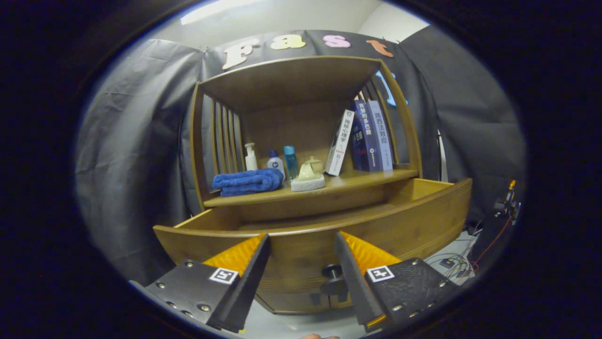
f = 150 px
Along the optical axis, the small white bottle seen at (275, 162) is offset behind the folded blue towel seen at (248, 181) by 0.226 m.
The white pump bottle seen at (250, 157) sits 0.570 m from the camera.
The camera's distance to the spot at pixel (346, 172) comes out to 0.531 m.
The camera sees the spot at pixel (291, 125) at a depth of 0.635 m.
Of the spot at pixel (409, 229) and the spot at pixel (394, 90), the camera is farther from the spot at pixel (394, 90).
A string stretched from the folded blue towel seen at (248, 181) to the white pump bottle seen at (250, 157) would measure 0.247 m.
